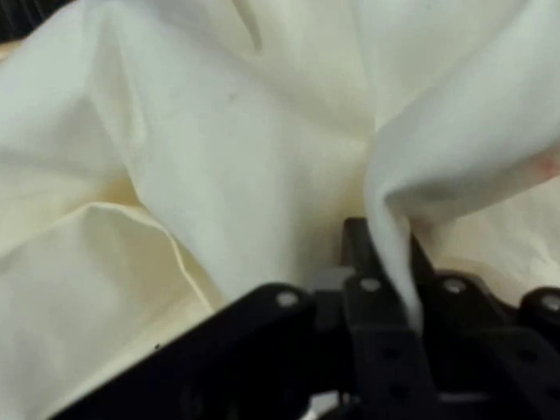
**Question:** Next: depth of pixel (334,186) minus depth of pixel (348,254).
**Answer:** Approximately 0.024 meters.

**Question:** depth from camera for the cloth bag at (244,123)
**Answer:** Approximately 0.180 meters.

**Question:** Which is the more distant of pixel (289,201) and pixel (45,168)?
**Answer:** Pixel (45,168).

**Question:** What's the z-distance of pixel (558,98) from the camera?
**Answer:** Approximately 0.155 meters.

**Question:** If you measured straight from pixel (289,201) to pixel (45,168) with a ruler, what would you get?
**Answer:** Approximately 0.091 meters.

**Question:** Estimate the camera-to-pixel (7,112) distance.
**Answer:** Approximately 0.194 meters.

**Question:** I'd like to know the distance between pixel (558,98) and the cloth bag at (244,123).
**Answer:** Approximately 0.089 meters.

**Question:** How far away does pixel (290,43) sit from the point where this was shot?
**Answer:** Approximately 0.191 meters.

